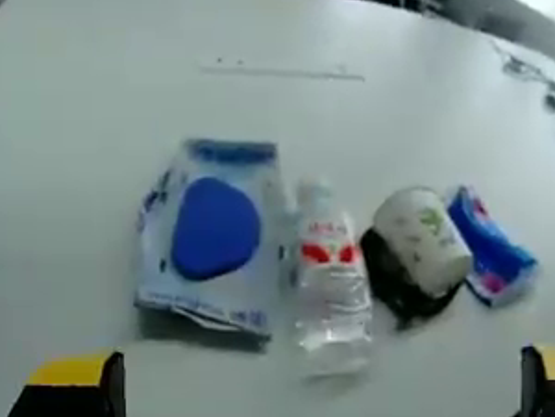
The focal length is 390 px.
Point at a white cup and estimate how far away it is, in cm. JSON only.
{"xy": [411, 221], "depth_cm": 32.5}
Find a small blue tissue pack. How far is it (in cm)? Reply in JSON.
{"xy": [213, 217], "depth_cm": 33.9}
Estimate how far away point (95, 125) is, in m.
0.402
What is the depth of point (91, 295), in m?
0.258
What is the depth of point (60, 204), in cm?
30.9
